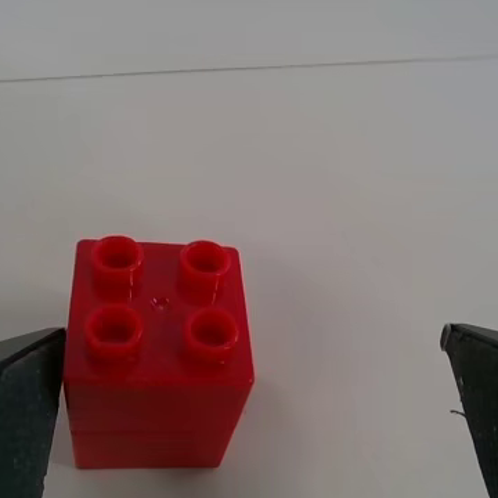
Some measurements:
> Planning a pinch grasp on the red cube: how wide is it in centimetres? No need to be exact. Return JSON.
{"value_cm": 3}
